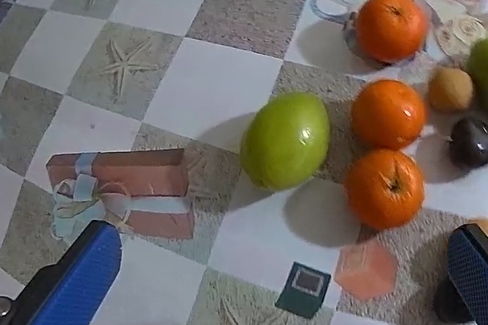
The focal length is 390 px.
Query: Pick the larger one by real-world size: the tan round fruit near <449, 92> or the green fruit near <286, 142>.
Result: The green fruit.
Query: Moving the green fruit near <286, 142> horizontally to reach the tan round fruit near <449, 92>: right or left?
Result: Right.
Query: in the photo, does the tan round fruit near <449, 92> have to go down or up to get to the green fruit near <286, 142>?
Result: Down.
